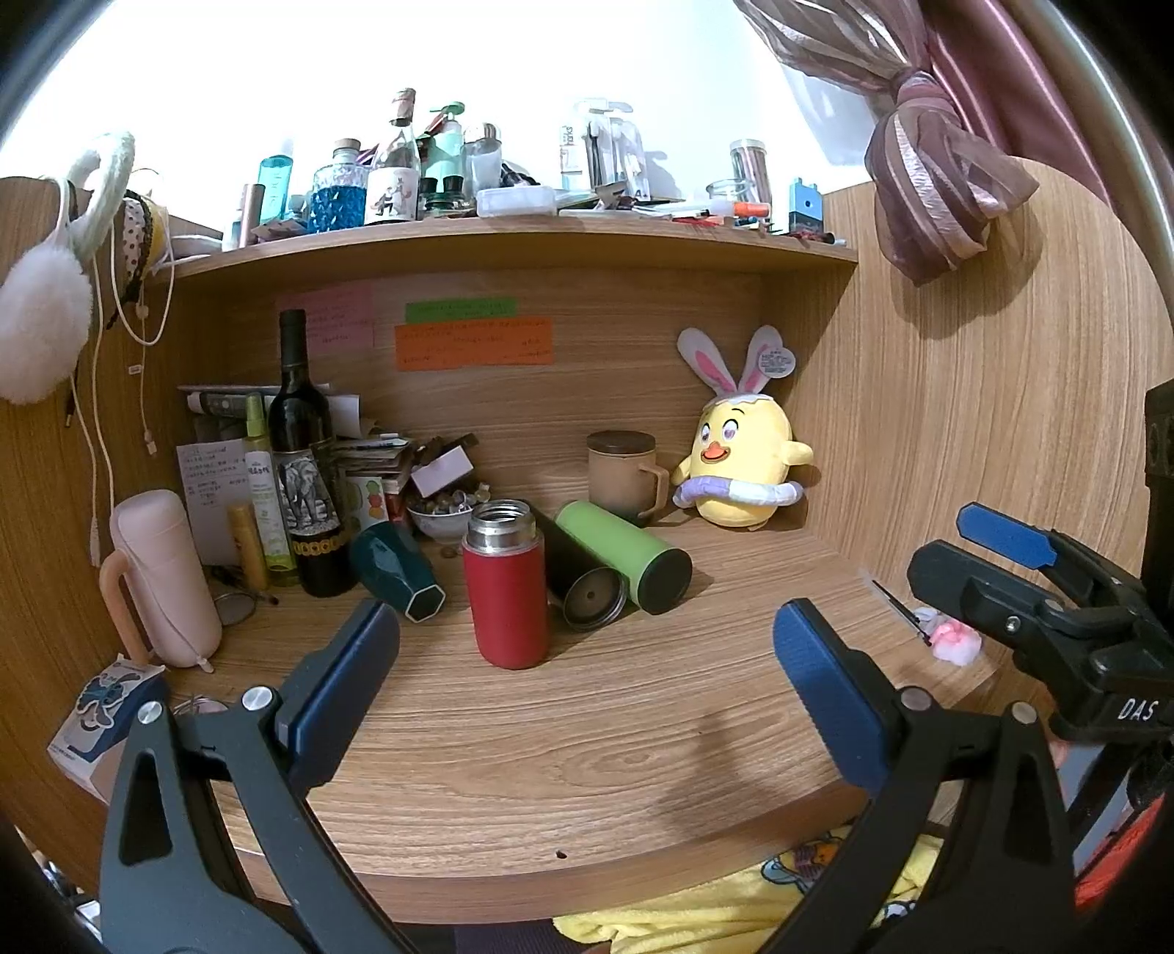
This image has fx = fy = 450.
If the wine bottle seen at <299, 432> were moved slightly rightward in the frame, would it get farther from the red flask in the image? Return JSON. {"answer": "no"}
Nudge the red flask a little rightward in the picture: are the wine bottle seen at <299, 432> and the red flask then closer together or further apart? Return JSON. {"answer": "further apart"}
